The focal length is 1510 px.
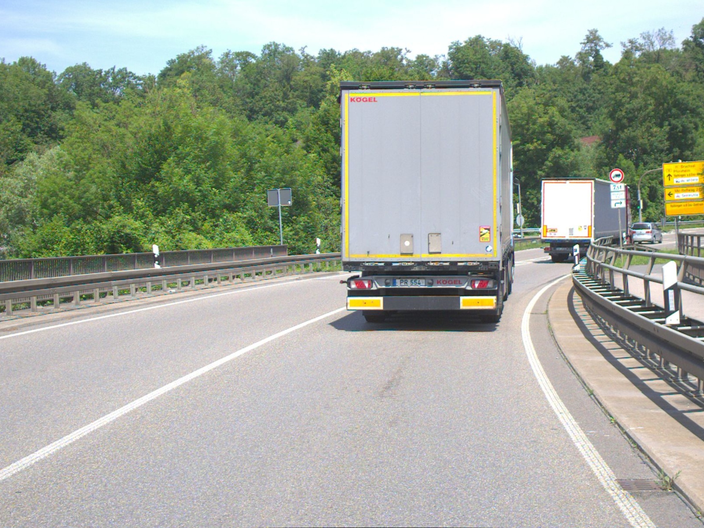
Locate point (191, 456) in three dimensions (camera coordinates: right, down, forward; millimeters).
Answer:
(-1127, 1340, 10599)

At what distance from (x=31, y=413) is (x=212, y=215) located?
41.9 meters

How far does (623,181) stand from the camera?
204ft

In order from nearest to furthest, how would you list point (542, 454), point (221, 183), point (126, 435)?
point (542, 454)
point (126, 435)
point (221, 183)

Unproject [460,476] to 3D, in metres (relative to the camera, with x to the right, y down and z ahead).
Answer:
(0.71, 1.37, 9.78)

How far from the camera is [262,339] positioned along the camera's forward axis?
22.3m

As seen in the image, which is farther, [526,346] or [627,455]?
[526,346]

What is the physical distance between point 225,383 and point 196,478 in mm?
5992

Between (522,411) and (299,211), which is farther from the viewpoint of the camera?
(299,211)

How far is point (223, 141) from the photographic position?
56.2m

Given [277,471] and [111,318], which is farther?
[111,318]

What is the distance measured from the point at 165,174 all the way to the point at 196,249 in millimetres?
16754

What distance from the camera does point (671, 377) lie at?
49.8 ft

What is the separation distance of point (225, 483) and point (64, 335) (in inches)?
537

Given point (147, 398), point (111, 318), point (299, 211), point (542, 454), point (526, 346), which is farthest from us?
point (299, 211)

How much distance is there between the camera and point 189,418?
1281 centimetres

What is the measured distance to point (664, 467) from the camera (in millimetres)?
9981

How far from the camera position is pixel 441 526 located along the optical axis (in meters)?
8.07

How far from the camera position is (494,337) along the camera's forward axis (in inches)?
888

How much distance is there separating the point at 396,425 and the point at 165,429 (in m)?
1.91

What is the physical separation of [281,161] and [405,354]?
4069 cm

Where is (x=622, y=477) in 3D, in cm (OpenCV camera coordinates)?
(175, 137, 973)

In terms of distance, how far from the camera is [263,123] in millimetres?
61123
